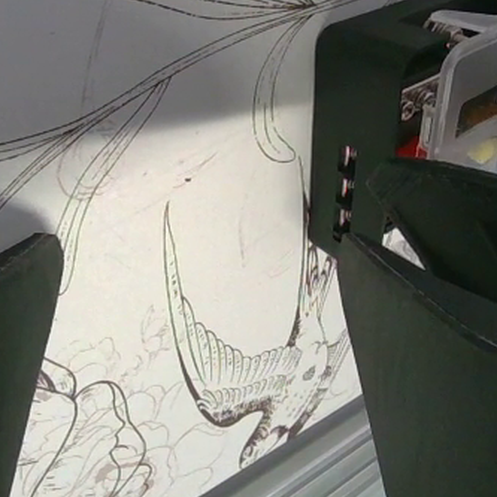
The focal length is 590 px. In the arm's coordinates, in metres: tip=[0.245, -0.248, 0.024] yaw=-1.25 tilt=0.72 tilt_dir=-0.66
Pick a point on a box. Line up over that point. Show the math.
Box: pixel (366, 133)
Where the gripper would land: (132, 208)
Error right in the image ≈ 0.070 m
Error up in the image ≈ 0.013 m
Image right, in the arm's axes = (cos(yaw), sin(yaw)) = (cos(-1.25), sin(-1.25)) = (0.315, -0.949)
Image up, in the arm's axes = (-sin(yaw), cos(yaw)) = (0.949, 0.315)
Move = error right × image right + error up × image up = 0.070 × (0.315, -0.949) + 0.013 × (0.949, 0.315) = (0.034, -0.062) m
New position = tip + move = (0.245, -0.248) + (0.034, -0.062) = (0.279, -0.310) m
Distance to move = √(0.034² + (-0.062)²) = 0.071 m
Lined up to begin with (within 0.02 m)? 0.071 ≥ 0.02, so no
